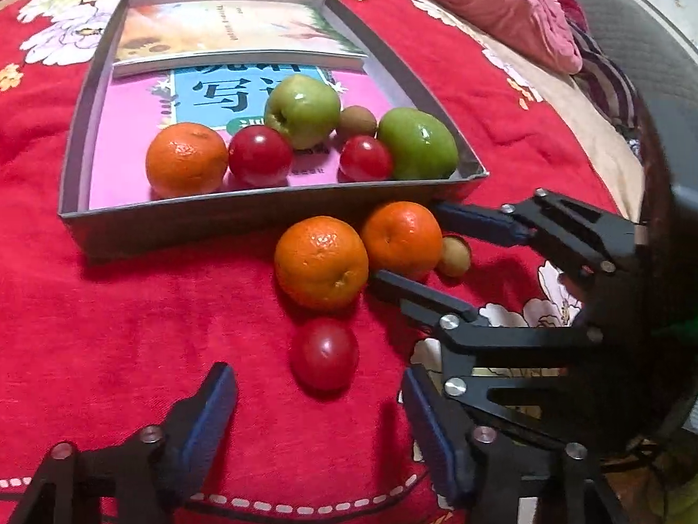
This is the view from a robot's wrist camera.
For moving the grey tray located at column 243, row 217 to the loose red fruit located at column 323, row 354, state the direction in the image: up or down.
Down.
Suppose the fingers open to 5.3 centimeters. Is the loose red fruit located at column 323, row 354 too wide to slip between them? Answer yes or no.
No.
